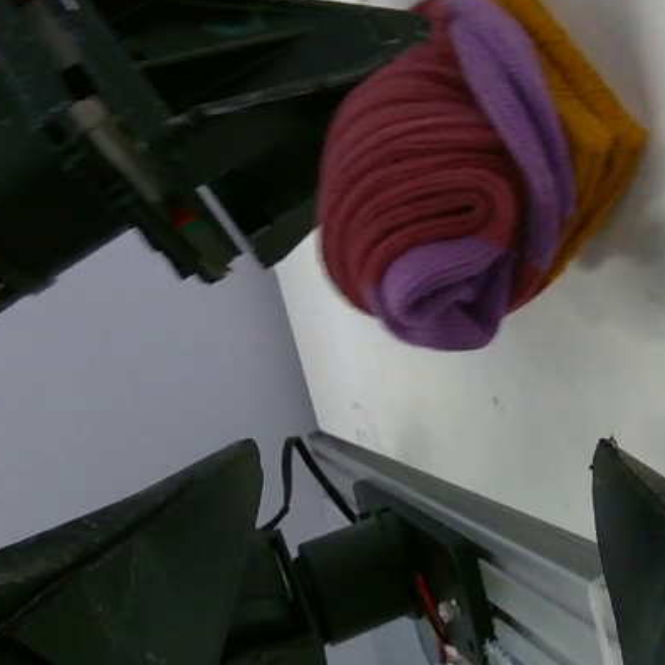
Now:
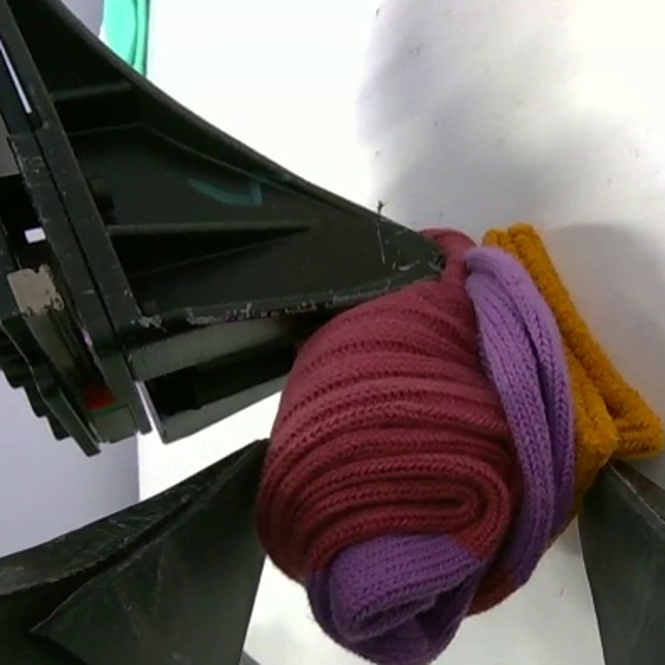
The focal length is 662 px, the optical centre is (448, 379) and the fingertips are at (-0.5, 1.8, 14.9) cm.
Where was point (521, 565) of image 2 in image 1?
[541, 249]
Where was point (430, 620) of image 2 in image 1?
[476, 311]
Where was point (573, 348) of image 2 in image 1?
[550, 56]
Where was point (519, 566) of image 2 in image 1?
[540, 251]
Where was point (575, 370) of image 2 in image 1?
[551, 77]
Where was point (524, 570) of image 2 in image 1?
[546, 255]
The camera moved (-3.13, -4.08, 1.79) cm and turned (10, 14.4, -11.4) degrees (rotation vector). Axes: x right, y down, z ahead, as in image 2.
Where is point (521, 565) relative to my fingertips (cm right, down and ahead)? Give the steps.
In image 1: (541, 249)
Lens distortion: small
Without the rotation = (541, 249) rotated by (-10, -14.4, 11.4) degrees = (386, 370)
Parallax in y = 370 - 565 = -195 px
Pixels from centre = 370 - 379 = -9 px
Depth = (focal length * move down - pixels from centre * move ahead) / parallax = (662 * (-4.08) - (-9) * 1.79) / (-195) = (-2700.96 - (-16.11)) / (-195) = -2684.85 / (-195) = 13.8 cm
Right of the camera = (x - centre x) * depth / focal length = (521 - 448) * 13.8 / 662 = 1.5 cm
Down from the camera = (y - centre y) * depth / focal length = (565 - 379) * 13.8 / 662 = 3.9 cm
From the fingertips = (right, down, depth) - fingertips = (1.5, 3.9, 13.8) - (-0.5, 1.8, 14.9) = (2.0, 2.1, -1.1) cm
Between the fingers? maybe
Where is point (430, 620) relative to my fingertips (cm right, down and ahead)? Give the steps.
In image 1: (476, 311)
Lens distortion: small
Without the rotation = (476, 311) rotated by (-10, -14.4, 11.4) degrees = (310, 417)
Parallax in y = 417 - 620 = -203 px
Pixels from centre = 417 - 379 = 38 px
Depth = (focal length * move down - pixels from centre * move ahead) / parallax = (662 * (-4.08) - 38 * 1.79) / (-203) = (-2700.96 - 68.02) / (-203) = -2768.98 / (-203) = 13.6 cm
Right of the camera = (x - centre x) * depth / focal length = (430 - 448) * 13.6 / 662 = -0.4 cm
Down from the camera = (y - centre y) * depth / focal length = (620 - 379) * 13.6 / 662 = 5.0 cm
From the fingertips = (right, down, depth) - fingertips = (-0.4, 5.0, 13.6) - (-0.5, 1.8, 14.9) = (0.1, 3.2, -1.3) cm
Between the fingers? maybe
